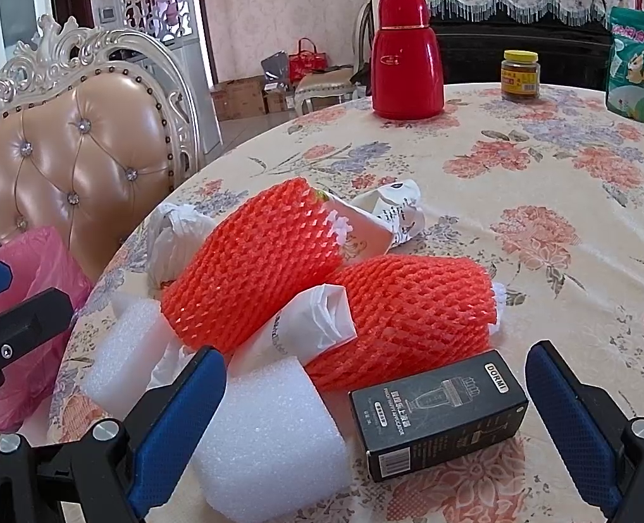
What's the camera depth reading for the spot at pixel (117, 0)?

257.6cm

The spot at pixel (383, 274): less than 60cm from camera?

yes

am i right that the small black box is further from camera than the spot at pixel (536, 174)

no

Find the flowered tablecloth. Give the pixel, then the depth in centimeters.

(629, 332), 21.7cm

